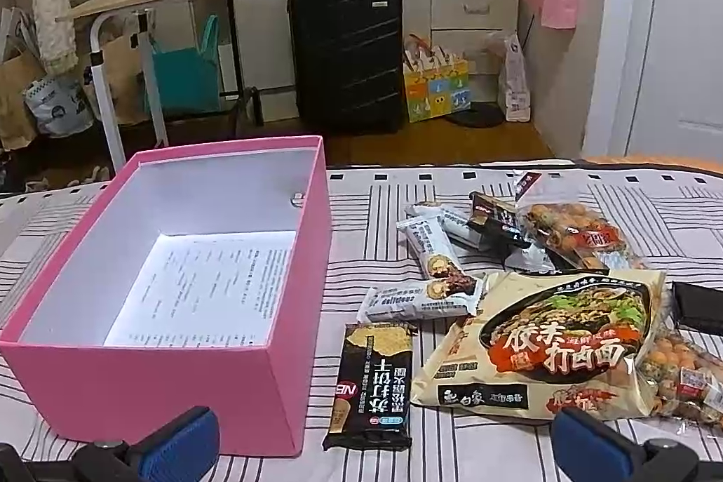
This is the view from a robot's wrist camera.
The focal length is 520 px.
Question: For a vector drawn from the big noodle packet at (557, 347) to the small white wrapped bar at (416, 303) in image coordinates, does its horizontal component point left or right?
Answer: Left.

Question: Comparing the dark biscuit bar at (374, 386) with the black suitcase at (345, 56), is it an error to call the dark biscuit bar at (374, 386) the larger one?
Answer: Yes.

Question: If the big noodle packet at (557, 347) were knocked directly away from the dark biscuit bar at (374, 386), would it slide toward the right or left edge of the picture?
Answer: Right.

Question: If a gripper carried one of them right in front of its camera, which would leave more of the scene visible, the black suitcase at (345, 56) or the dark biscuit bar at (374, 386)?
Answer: The dark biscuit bar.

